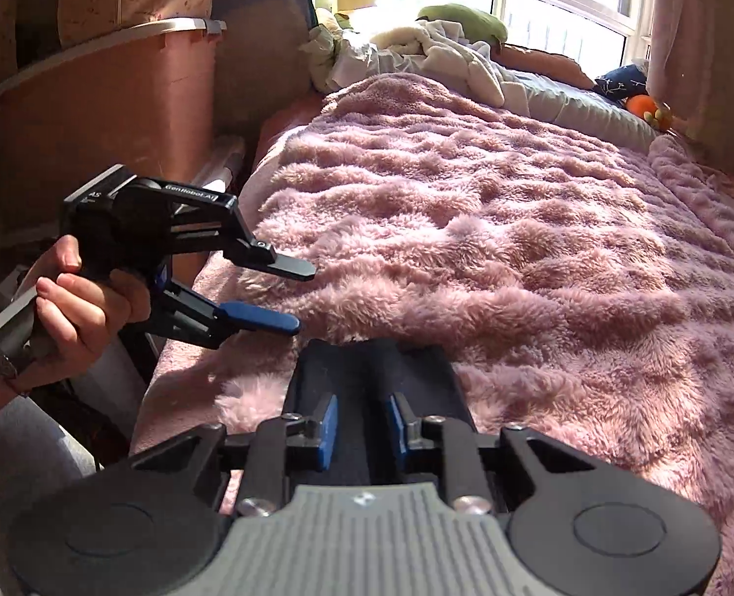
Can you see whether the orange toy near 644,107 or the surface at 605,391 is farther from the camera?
The orange toy near 644,107

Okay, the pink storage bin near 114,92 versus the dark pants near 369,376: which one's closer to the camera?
The dark pants

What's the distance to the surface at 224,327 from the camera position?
Roughly 26.0 cm

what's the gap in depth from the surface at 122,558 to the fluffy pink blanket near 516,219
Roughly 38.1 cm

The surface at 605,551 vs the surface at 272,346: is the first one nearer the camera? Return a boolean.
True

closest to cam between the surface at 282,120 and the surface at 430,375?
The surface at 430,375

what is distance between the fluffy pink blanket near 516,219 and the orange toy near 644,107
Roughly 134.8 cm

